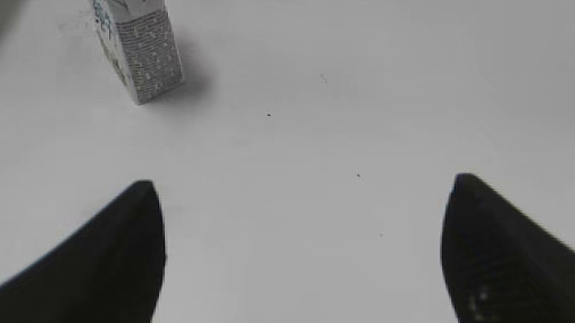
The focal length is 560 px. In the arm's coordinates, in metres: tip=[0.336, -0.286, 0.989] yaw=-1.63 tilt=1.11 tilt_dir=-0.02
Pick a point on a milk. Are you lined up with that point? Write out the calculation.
Milk: pixel (130, 15)
Where the gripper would land, going straight down: below the picture
Gap right in the picture ≈ -0.113 m
Gap up in the picture ≈ 0.206 m
Picture right, in the arm's axes = (cos(yaw), sin(yaw)) = (cos(-1.63), sin(-1.63)) = (-0.059, -0.998)
Picture up, in the arm's axes = (-sin(yaw), cos(yaw)) = (0.998, -0.059)
Move = gap right × picture right + gap up × picture up = -0.113 × (-0.059, -0.998) + 0.206 × (0.998, -0.059) = (0.212, 0.101) m
Goal = tip + move = (0.336, -0.286) + (0.212, 0.101) = (0.548, -0.185) m
Length of the move = √(0.212² + 0.101²) = 0.235 m
Lined up (within 0.02 m)? 0.235 ≥ 0.02, so no
